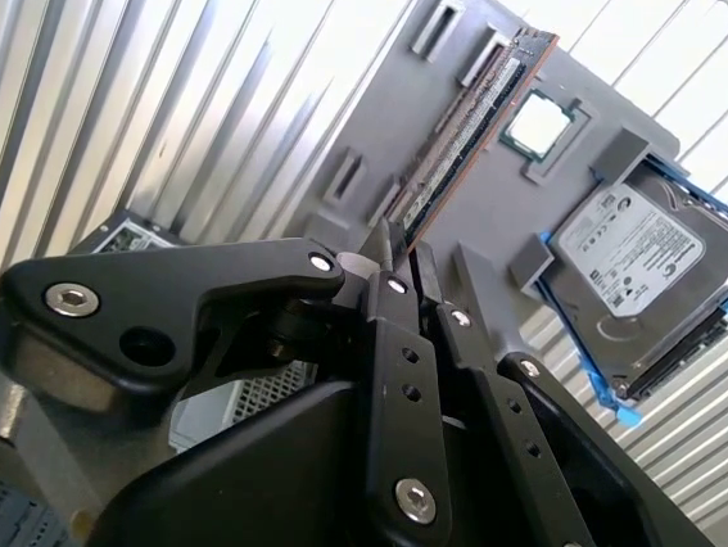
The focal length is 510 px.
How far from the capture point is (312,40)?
1.053ft

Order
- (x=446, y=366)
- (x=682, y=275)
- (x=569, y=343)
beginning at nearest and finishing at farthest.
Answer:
(x=446, y=366)
(x=682, y=275)
(x=569, y=343)

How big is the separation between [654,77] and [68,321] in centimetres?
37.6

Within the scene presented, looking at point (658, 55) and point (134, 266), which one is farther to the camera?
point (658, 55)

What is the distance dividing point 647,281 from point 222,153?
283mm

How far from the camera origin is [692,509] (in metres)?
0.551

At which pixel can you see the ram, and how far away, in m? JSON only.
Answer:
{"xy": [471, 126], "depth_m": 0.143}

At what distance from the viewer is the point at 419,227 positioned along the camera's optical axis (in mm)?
149

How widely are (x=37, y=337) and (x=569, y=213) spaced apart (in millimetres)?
365

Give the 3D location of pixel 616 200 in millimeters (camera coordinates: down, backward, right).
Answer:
(-47, -326, 165)

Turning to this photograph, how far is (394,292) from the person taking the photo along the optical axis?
11.5 cm

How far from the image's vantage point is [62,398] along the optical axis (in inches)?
2.53

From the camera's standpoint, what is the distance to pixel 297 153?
1.168 ft

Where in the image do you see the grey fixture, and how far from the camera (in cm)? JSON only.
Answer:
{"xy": [388, 131], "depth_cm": 34.2}

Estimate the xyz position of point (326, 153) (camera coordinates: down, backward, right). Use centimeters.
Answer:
(-8.4, -35.5, -2.6)

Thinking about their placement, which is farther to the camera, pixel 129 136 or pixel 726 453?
pixel 726 453

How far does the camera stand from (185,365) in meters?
0.068

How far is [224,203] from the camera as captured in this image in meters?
0.376

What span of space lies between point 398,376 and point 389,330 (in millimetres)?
13
